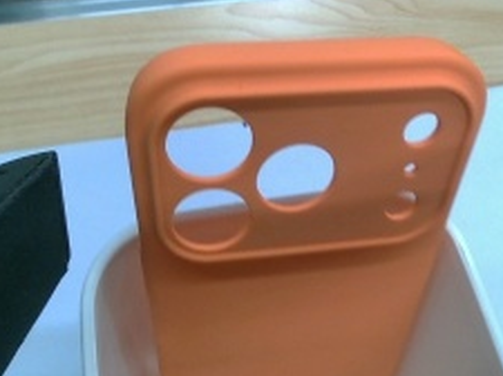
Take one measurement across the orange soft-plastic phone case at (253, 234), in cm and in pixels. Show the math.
True span ≈ 7.4 cm
Edges: (139, 234), (443, 234)
Span in pixels = 443 − 139 = 304 px
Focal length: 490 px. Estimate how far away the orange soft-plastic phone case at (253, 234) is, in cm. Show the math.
Depth = focal length × true span ÷ span in pixels = 490 × 7.4 ÷ 304 = 11.9 cm
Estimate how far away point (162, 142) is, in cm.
9.2
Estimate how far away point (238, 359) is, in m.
0.138
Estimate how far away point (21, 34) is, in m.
0.293
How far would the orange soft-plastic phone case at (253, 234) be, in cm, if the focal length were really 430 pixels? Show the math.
Depth = focal length × true span ÷ span in pixels = 430 × 7.4 ÷ 304 = 10.5 cm
